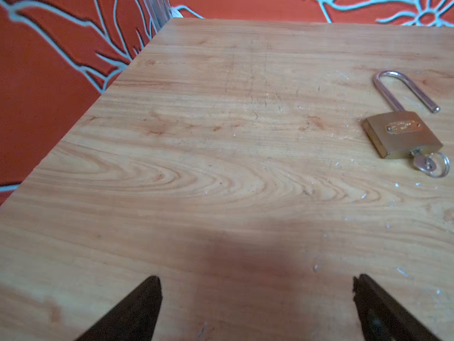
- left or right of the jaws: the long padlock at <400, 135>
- right
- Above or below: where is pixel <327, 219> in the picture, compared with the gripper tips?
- above
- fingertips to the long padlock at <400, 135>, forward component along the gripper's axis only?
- about 13 centimeters
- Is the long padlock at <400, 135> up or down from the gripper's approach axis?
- up
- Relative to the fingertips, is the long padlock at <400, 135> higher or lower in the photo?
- higher
